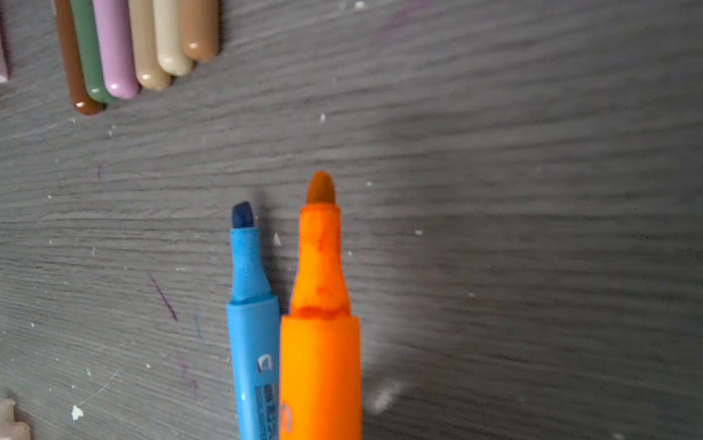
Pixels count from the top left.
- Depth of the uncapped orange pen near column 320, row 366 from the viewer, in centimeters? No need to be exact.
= 6
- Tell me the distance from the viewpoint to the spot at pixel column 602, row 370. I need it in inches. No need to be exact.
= 3
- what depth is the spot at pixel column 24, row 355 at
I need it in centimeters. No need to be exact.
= 18
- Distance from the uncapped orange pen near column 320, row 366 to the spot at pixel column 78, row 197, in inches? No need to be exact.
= 6
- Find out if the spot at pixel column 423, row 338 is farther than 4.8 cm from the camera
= Yes
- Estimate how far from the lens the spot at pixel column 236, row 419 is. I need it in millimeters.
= 118
